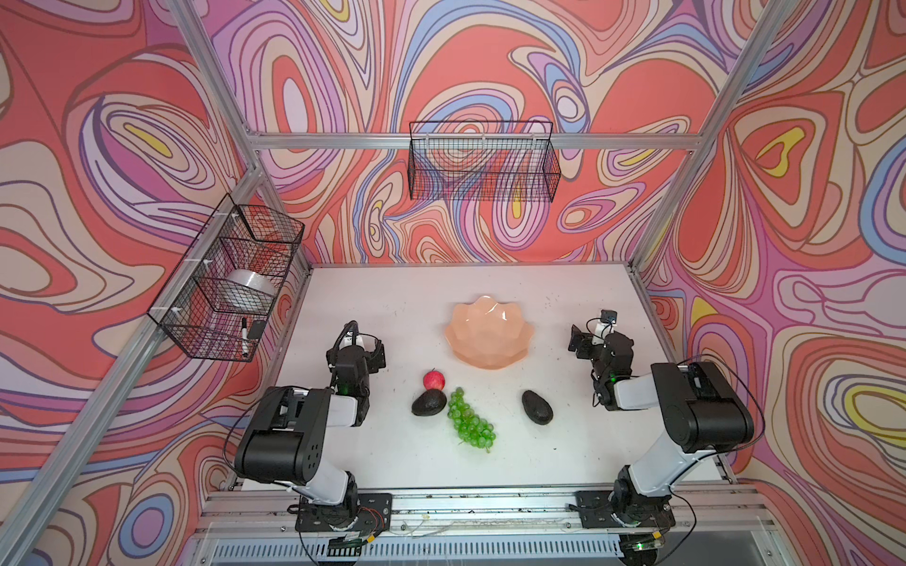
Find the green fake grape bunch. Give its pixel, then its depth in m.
(478, 432), 0.822 m
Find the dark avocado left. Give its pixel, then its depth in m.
(430, 402), 0.854 m
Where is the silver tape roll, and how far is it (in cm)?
(264, 285), 75.3 cm
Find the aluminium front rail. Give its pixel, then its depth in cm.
(693, 514), 66.9 cm
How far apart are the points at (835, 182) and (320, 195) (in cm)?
118.1
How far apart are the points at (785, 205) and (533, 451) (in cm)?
75.3
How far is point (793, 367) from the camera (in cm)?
68.8
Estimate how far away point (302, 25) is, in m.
0.751
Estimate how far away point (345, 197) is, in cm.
107.4
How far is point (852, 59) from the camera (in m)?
0.590
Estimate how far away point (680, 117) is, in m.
0.907
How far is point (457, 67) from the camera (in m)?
0.822
